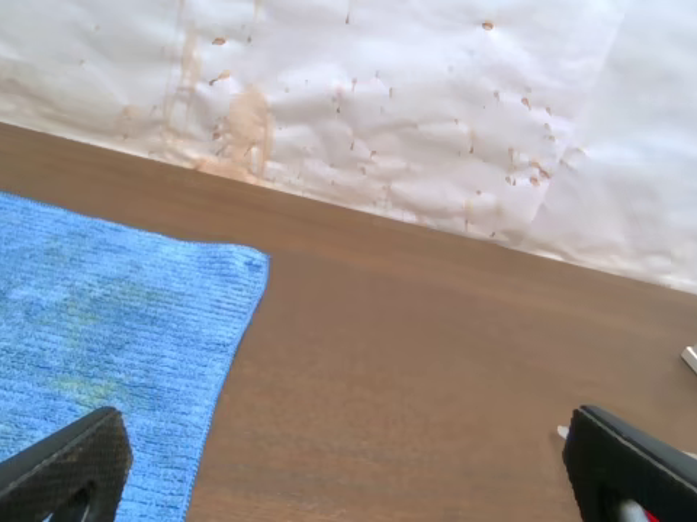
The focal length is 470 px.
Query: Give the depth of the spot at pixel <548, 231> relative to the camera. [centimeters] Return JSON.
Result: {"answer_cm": 63.5}
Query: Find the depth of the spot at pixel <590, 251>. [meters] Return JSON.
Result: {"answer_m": 0.650}
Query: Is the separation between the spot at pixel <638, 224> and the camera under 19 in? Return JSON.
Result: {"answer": false}
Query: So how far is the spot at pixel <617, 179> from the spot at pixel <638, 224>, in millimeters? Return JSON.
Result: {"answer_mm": 75}
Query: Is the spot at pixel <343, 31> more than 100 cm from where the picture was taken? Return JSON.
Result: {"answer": false}
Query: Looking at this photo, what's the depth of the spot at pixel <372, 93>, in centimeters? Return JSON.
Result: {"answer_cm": 55.8}
